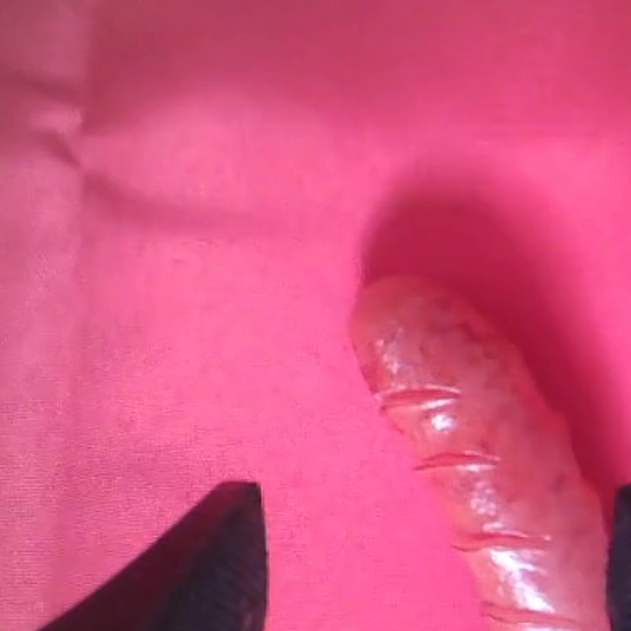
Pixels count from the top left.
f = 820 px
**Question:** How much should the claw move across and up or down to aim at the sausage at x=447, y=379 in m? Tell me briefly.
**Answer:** Approximately 0.001 metres to the right and 0.015 metres up.

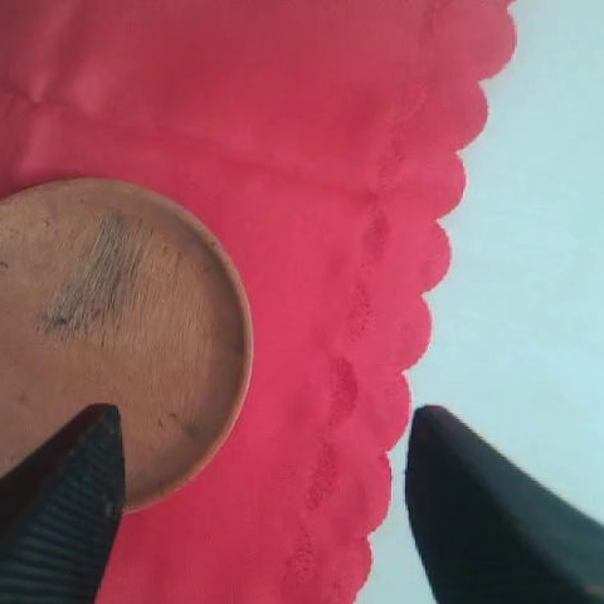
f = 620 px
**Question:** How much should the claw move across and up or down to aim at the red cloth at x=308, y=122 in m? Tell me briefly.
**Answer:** Approximately 0.023 metres to the right and 0.040 metres up.

